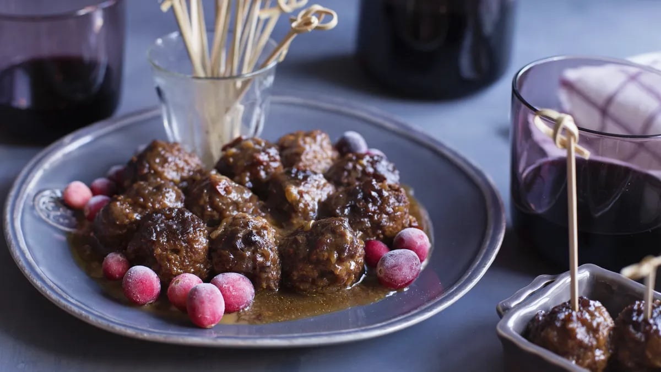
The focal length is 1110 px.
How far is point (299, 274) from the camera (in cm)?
46.4
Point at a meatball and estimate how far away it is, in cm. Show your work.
Position in the image: (133, 211)
Edge pixels: (96, 236), (172, 184)
Size in pixels = sqrt((172 - 96)^2 + (236 - 184)^2) = 92 px
Actual size ≈ 4.1 cm
Depth = focal length * actual size / size in pixels = 1110 * 4.1 / 92 = 49.5 cm
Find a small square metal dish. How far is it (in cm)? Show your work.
Position in the image: (548, 298)
Edge pixels: (502, 345), (622, 276)
Size in pixels = sqrt((622 - 502)^2 + (345 - 276)^2) = 138 px
Actual size ≈ 5.4 cm
Depth = focal length * actual size / size in pixels = 1110 * 5.4 / 138 = 43.4 cm
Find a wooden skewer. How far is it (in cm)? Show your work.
Position in the image: (570, 181)
Edge pixels: (556, 111), (576, 310)
Size in pixels = sqrt((576 - 556)^2 + (310 - 111)^2) = 200 px
Actual size ≈ 7.5 cm
Depth = focal length * actual size / size in pixels = 1110 * 7.5 / 200 = 41.6 cm
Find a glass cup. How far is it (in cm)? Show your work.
Position in the image: (208, 98)
Edge pixels: (151, 69), (262, 125)
Size in pixels = sqrt((262 - 151)^2 + (125 - 69)^2) = 124 px
Actual size ≈ 6.3 cm
Depth = focal length * actual size / size in pixels = 1110 * 6.3 / 124 = 56.4 cm
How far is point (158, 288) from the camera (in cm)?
46.0
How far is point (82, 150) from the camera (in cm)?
56.4
